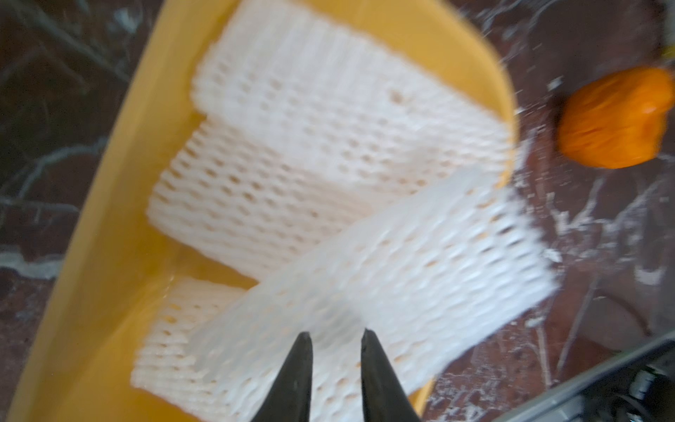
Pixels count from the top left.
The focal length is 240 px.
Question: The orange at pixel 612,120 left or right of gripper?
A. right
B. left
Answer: A

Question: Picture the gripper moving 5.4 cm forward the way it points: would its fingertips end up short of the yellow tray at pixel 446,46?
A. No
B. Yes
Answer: B

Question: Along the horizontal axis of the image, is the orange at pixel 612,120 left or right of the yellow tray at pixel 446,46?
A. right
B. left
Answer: A

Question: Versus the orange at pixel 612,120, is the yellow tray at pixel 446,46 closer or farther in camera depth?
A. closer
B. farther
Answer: A

